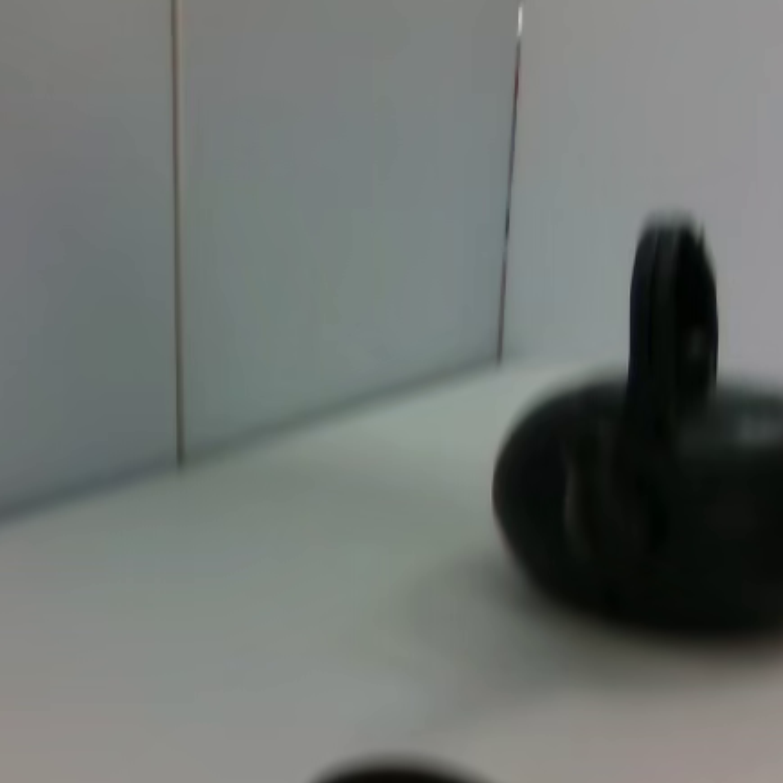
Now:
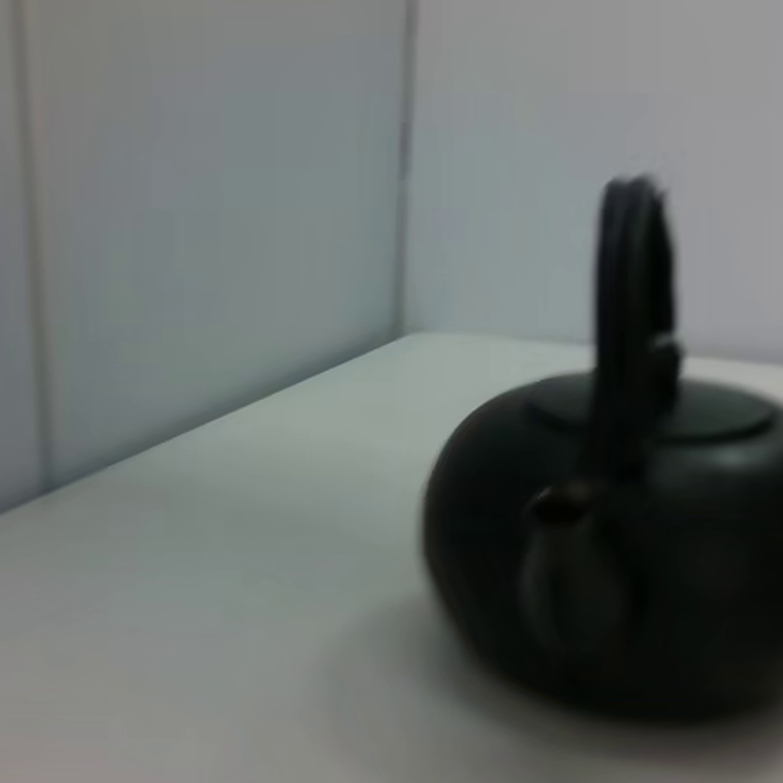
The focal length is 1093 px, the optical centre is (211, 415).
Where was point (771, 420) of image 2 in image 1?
[778, 411]
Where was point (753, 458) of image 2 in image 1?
[761, 435]
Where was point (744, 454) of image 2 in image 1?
[754, 433]
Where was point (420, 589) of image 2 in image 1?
[495, 551]
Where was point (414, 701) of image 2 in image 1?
[480, 624]
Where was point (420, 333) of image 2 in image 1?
[520, 358]
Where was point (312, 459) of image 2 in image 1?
[411, 453]
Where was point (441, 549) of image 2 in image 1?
[508, 504]
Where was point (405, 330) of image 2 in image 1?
[508, 355]
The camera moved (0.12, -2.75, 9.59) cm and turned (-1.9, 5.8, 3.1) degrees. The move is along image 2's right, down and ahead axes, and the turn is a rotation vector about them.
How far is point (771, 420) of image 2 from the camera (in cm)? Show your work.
Same point in image 1: (778, 411)
Lens distortion: small
With the camera's turn undone = (778, 411) rotated by (1.9, -5.8, -3.1) degrees = (643, 349)
Parallax in x = 643 − 771 = -128 px
Pixels from centre = 643 − 211 = 432 px
Depth = (focal length × move right − pixels from centre × move ahead) ÷ parallax = (1093 × 0.12 − 432 × 9.59) ÷ (-128) = (131.16 − 4142.88) ÷ (-128) = -4011.72 ÷ (-128) = 31.3 cm
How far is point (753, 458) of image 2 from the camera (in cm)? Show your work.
Same point in image 1: (761, 435)
Lens distortion: small
With the camera's turn undone = (761, 435) rotated by (1.9, -5.8, -3.1) degrees = (628, 373)
Parallax in x = 628 − 753 = -125 px
Pixels from centre = 628 − 211 = 417 px
Depth = (focal length × move right − pixels from centre × move ahead) ÷ parallax = (1093 × 0.12 − 417 × 9.59) ÷ (-125) = (131.16 − 3999.03) ÷ (-125) = -3867.87 ÷ (-125) = 30.9 cm
